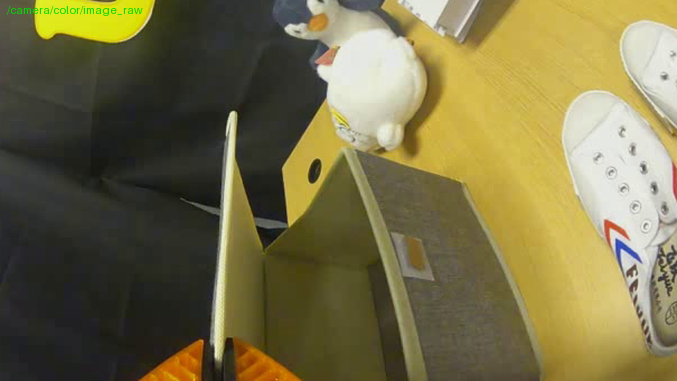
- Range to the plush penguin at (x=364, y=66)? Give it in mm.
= 468
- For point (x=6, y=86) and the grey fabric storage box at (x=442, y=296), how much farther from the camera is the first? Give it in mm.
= 421
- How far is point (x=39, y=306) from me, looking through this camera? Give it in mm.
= 621
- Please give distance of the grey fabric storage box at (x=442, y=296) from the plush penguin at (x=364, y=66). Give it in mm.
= 355
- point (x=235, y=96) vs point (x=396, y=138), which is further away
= point (x=235, y=96)
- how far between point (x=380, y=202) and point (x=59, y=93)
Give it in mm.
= 921
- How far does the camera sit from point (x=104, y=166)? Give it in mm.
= 942
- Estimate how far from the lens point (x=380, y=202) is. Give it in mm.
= 270
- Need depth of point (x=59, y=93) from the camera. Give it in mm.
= 724
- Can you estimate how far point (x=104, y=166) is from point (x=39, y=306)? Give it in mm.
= 530
